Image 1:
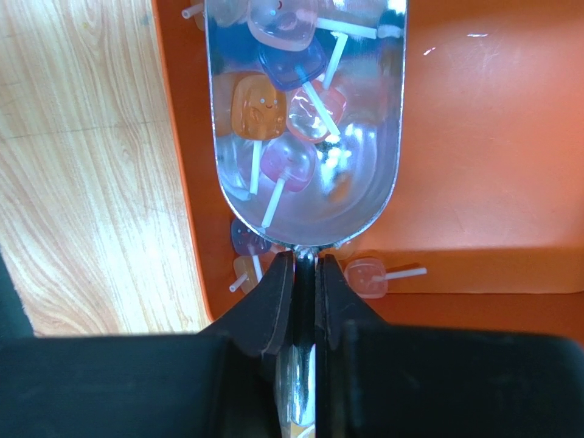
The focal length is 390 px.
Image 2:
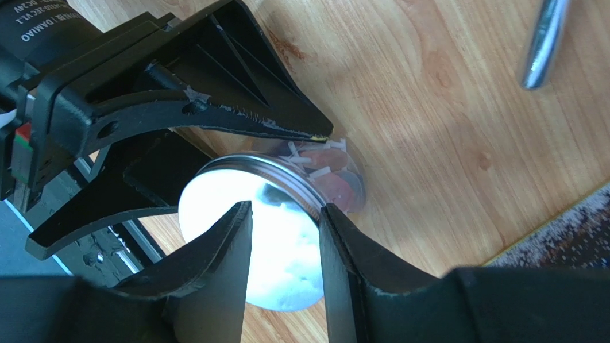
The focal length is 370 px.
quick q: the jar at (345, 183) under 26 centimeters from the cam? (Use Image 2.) yes
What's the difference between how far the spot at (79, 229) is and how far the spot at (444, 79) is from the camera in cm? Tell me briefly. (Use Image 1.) About 4 centimeters further away.
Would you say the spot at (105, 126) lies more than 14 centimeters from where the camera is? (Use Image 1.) yes
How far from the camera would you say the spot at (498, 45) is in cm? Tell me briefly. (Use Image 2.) Looks like 16 centimeters.
